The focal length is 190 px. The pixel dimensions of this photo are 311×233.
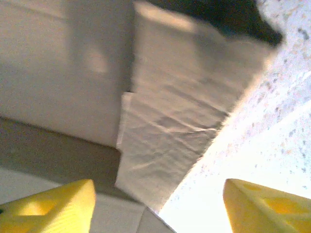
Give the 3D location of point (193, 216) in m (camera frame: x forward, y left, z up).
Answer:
(0.263, -0.052, -0.137)

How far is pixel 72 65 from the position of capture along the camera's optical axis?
0.167 meters

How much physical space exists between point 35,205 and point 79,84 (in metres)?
0.128

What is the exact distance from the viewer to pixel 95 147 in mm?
231

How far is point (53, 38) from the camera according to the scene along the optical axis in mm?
157

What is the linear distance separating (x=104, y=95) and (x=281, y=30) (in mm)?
140

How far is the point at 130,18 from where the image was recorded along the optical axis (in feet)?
0.411

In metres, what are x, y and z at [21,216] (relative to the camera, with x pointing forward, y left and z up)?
(0.061, 0.044, -0.032)

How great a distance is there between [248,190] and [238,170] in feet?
0.369

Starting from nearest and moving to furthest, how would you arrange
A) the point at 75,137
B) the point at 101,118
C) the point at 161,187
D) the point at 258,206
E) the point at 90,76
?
the point at 258,206
the point at 161,187
the point at 90,76
the point at 101,118
the point at 75,137

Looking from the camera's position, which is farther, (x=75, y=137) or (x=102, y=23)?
(x=75, y=137)

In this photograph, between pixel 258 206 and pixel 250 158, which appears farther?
pixel 250 158

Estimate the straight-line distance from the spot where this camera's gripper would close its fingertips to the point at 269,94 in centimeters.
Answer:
9.5

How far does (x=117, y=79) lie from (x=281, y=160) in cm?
15.1

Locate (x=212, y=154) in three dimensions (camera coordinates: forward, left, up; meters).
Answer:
(0.177, -0.053, -0.034)

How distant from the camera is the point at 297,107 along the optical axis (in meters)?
0.125

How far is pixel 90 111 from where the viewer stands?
198 mm

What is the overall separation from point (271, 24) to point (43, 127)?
10.54 inches

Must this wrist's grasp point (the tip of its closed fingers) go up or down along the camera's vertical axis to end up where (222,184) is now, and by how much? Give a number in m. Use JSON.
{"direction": "down", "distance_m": 0.035}

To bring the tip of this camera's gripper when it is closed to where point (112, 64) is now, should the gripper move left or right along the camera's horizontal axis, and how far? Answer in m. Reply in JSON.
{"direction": "left", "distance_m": 0.037}

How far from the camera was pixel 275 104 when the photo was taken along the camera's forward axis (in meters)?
0.128

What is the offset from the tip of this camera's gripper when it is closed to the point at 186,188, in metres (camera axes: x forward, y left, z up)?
(0.132, -0.035, -0.048)

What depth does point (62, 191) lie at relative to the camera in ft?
0.255

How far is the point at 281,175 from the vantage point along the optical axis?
0.541 ft

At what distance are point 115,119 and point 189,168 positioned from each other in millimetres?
98

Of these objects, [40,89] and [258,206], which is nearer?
[258,206]

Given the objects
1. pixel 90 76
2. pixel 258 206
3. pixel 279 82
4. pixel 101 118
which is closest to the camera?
pixel 258 206
